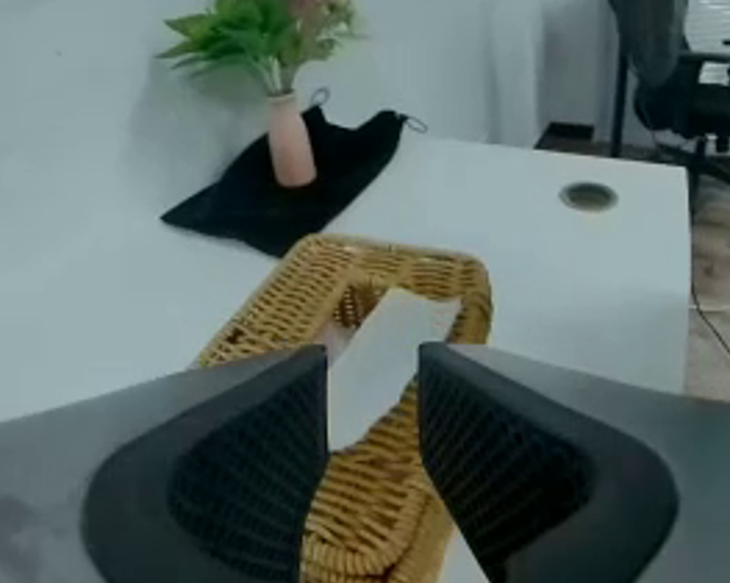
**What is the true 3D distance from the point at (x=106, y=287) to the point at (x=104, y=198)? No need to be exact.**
Approximately 12 cm

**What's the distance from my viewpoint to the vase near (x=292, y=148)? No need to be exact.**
Approximately 54 cm

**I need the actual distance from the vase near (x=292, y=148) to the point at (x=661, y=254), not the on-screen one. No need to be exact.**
Approximately 45 cm

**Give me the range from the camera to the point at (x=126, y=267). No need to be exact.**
Approximately 46 cm

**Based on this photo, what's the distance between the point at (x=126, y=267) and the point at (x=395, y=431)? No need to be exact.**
Approximately 41 cm

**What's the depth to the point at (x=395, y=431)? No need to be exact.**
Approximately 18 cm

